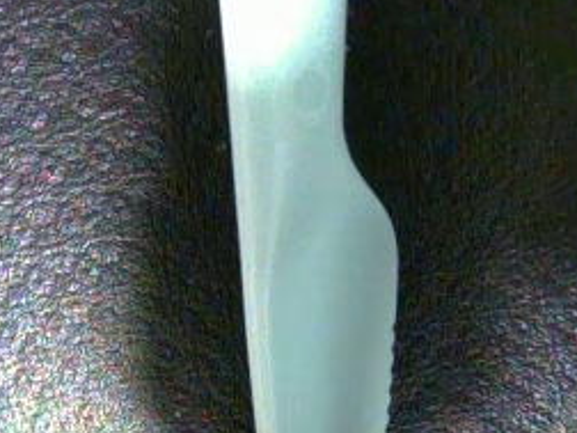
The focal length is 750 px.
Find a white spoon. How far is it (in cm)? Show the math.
Position in the image: (307, 273)
Edges: (243, 297), (396, 285)
Span in the image = √((396 − 243)² + (297 − 285)²) = 153 px
Real span ≈ 1.9 cm
Depth = focal length × real span ÷ span in the image = 750 × 1.9 ÷ 153 = 9.3 cm
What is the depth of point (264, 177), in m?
0.089
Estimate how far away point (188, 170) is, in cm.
8.9
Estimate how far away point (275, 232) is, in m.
0.091
